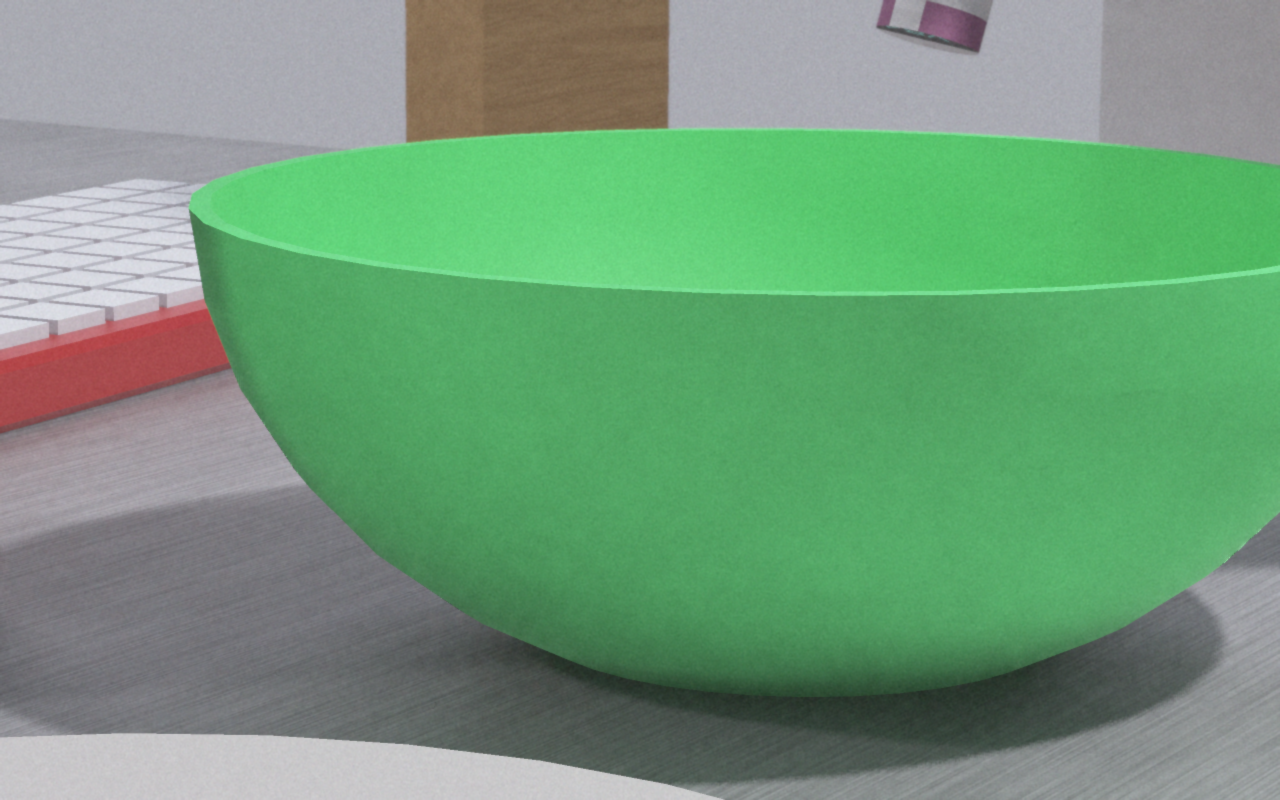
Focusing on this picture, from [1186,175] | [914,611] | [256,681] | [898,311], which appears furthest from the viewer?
[1186,175]

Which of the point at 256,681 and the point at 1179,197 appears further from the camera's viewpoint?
the point at 1179,197

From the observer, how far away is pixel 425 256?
596 millimetres

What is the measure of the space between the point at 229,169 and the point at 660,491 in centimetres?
63.8

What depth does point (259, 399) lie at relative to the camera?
0.508m

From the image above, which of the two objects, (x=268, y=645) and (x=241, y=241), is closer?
(x=241, y=241)

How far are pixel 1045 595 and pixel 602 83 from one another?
3078 mm

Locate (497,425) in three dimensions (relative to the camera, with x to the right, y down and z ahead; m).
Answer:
(-0.018, 0.003, 0.465)

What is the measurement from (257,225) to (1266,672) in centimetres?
16.8

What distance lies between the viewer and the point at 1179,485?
476 mm

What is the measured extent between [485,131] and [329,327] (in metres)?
2.911

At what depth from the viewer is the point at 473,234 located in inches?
23.76

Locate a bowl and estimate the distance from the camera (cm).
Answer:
(768, 412), 45.3 cm

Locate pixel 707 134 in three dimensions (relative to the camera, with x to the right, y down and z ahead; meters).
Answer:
(0.012, -0.046, 0.620)

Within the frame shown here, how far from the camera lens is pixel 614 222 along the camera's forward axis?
61.6cm

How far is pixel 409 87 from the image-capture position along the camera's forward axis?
11.194 ft

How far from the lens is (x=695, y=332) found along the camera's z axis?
0.450m

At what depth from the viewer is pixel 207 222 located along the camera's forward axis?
19.89 inches
